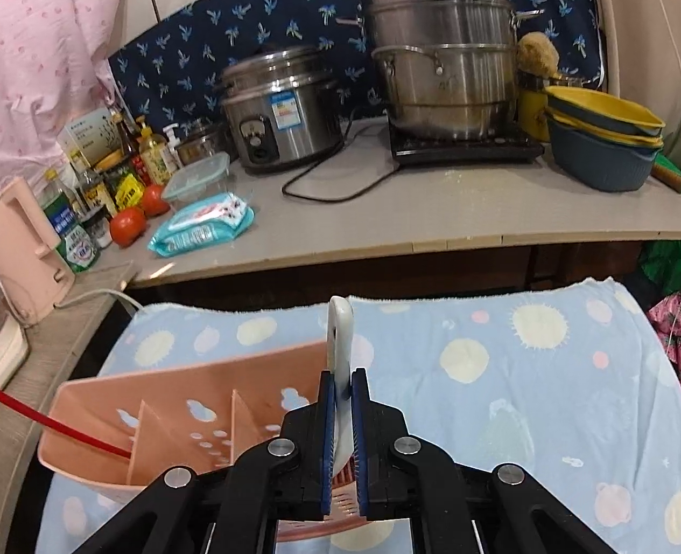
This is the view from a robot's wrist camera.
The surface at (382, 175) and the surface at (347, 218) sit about 145 mm from each other.
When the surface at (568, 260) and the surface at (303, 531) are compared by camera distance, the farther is the surface at (568, 260).
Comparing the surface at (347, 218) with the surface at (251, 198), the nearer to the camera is the surface at (347, 218).
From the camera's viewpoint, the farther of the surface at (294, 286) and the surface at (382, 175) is the surface at (382, 175).
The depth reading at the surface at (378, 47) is 483 mm.
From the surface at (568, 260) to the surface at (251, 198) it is 613 mm.
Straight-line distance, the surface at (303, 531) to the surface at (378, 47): 660 mm.
